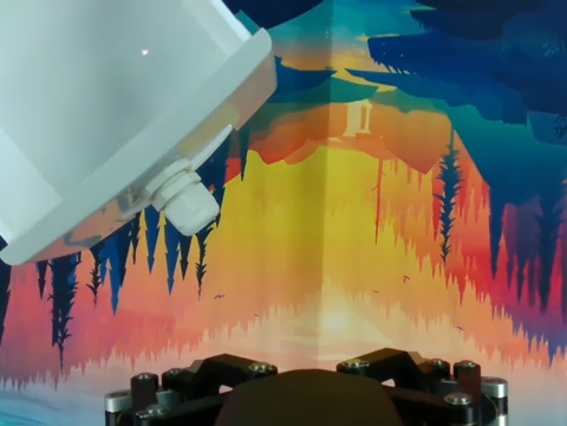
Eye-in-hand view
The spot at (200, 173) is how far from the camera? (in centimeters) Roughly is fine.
about 45 cm

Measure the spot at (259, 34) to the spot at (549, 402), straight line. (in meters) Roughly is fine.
about 0.39 m

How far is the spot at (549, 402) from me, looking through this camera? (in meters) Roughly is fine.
about 0.44 m

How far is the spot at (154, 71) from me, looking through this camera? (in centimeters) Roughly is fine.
about 34 cm

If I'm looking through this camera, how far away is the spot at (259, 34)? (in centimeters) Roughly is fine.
about 26 cm

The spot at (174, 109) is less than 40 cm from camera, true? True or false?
true

